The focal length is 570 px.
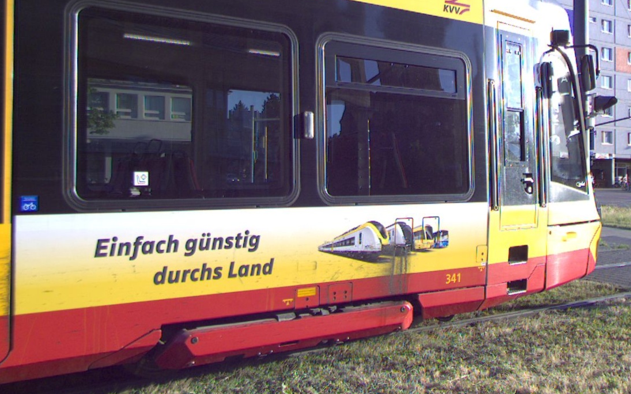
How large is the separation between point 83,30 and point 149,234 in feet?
8.72

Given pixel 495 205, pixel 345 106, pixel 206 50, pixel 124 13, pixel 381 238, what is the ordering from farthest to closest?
pixel 345 106 → pixel 206 50 → pixel 495 205 → pixel 381 238 → pixel 124 13

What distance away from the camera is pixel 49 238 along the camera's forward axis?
3455 millimetres

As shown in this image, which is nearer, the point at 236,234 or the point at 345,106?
the point at 236,234

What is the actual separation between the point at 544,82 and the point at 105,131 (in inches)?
182

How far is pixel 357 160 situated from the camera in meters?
4.75

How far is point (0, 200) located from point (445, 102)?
11.0 ft

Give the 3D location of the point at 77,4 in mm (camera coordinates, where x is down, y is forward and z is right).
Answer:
(-1131, 3518, -1450)

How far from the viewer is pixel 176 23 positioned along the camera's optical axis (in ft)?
12.4

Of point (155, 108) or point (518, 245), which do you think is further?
point (518, 245)

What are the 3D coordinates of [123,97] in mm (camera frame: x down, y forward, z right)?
(-597, 3584, -1184)

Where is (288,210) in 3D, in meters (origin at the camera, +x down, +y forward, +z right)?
(0.09, 4.15, -0.19)

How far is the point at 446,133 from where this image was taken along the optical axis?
4919mm

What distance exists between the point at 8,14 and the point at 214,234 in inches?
68.7

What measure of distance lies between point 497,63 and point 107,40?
14.0ft

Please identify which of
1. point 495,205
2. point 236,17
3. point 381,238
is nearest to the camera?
point 236,17

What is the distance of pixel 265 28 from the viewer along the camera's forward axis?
4060mm

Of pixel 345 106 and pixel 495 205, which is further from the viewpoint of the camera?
pixel 345 106

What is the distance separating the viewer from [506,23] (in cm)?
523

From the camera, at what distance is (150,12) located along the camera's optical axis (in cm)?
362

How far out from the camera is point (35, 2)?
337cm

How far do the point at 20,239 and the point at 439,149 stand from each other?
3451mm

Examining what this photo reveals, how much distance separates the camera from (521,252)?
5.40 meters
